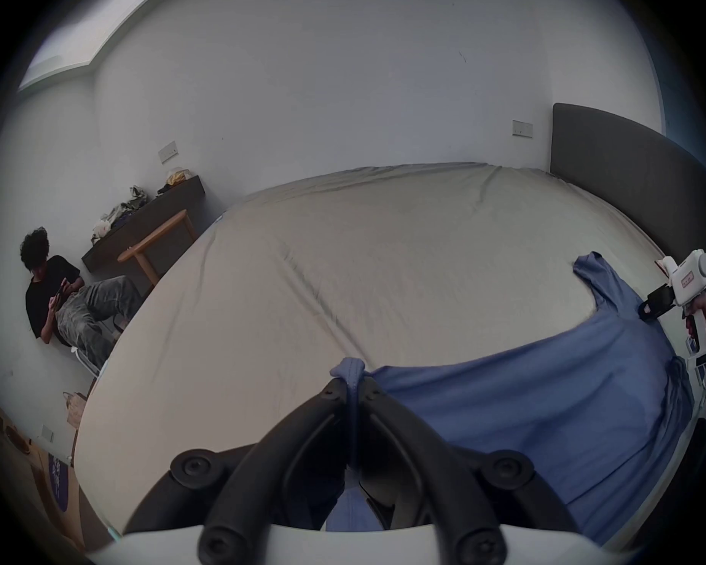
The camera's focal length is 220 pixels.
Checking: how far is the surface at (523, 338) from my camera right now?
(1) 7.7 centimeters
(2) 23.1 centimeters
(3) 13.3 centimeters
(2) 23.1 centimeters
What's the distance between the surface at (523, 338) and the surface at (218, 444)?
(1) 68.9 centimeters
(2) 111.8 centimeters
(3) 42.4 centimeters
(4) 26.1 centimeters
(3) 42.4 centimeters
the surface at (348, 191) or the surface at (218, 444) nearer to camera
(1) the surface at (348, 191)
(2) the surface at (218, 444)
(2) the surface at (218, 444)
What distance is there between the surface at (209, 206) and the surface at (317, 261)?
(1) 122.8 centimeters
(2) 57.5 centimeters
(1) 122.8 centimeters
How long would a straight line from the surface at (392, 140) to the surface at (241, 369) be?
(1) 67.1 centimeters
(2) 116.7 centimeters
(2) 116.7 centimeters
Which sits closer to the camera, the surface at (209, 206) or the surface at (241, 369), in this frame?
(1) the surface at (241, 369)
(2) the surface at (209, 206)
(1) the surface at (241, 369)
